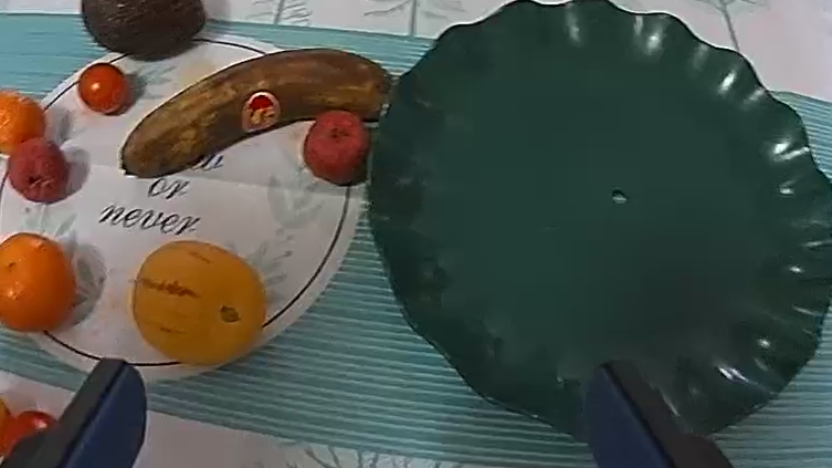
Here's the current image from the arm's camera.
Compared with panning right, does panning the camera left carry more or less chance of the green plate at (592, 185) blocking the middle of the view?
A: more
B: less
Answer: B
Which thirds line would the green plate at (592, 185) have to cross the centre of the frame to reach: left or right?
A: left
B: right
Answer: A
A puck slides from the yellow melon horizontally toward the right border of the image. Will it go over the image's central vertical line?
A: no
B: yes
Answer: B
